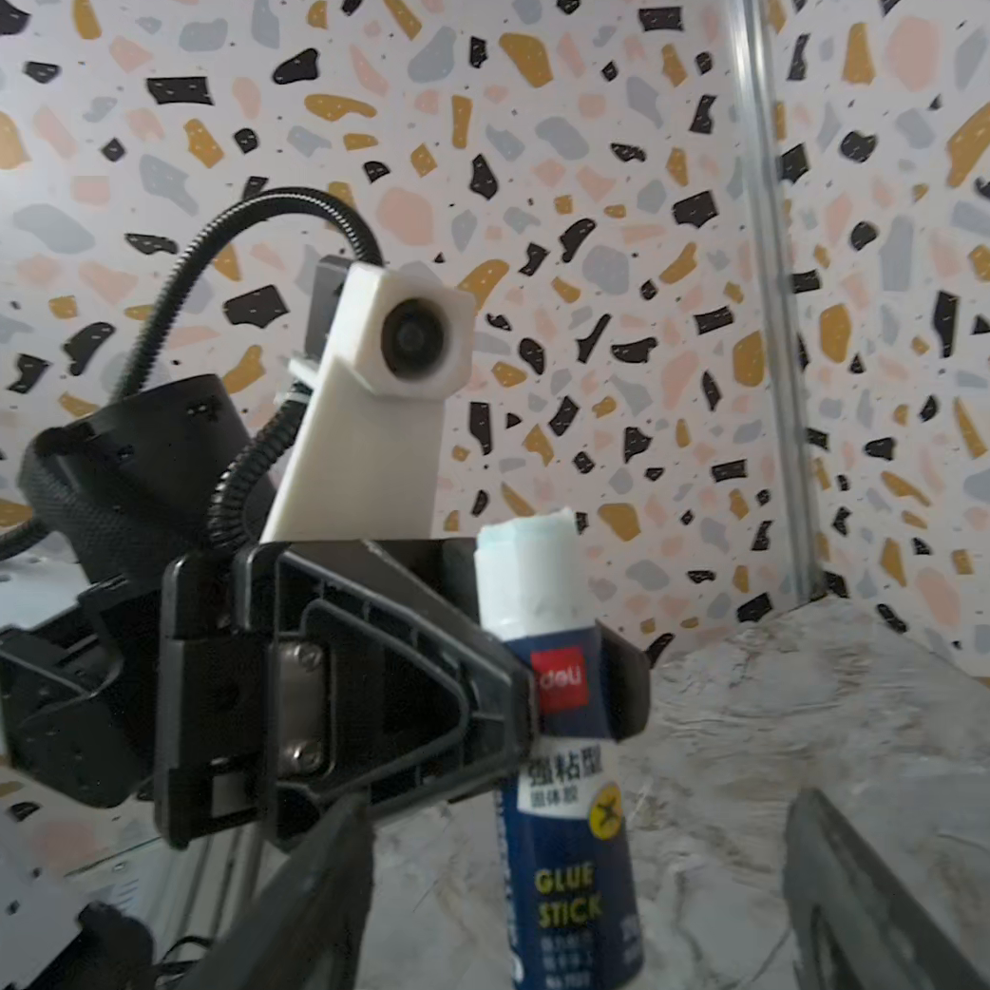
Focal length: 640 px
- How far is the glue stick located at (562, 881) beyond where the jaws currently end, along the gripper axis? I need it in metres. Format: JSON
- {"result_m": 0.007}
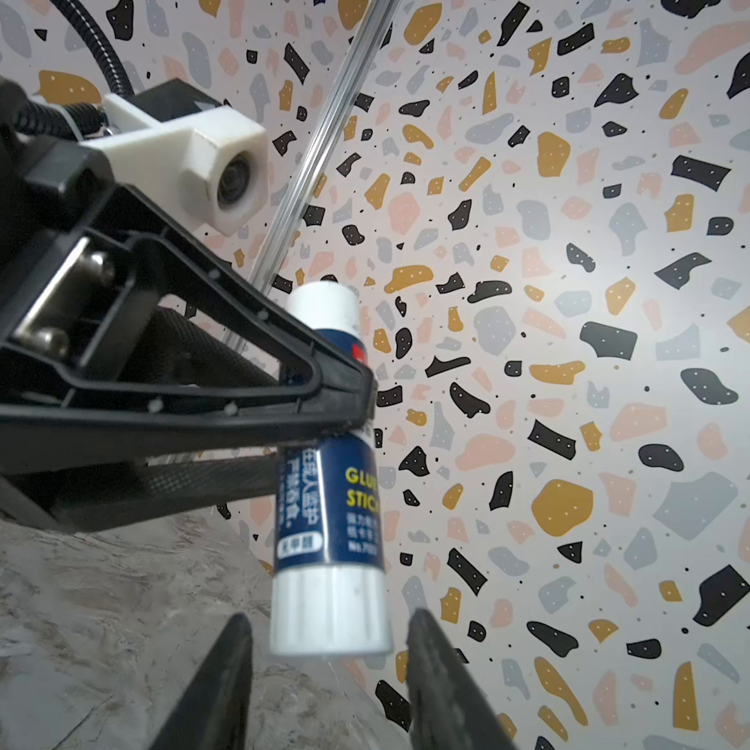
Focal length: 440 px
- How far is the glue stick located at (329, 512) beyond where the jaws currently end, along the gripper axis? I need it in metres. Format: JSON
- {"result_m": 0.011}
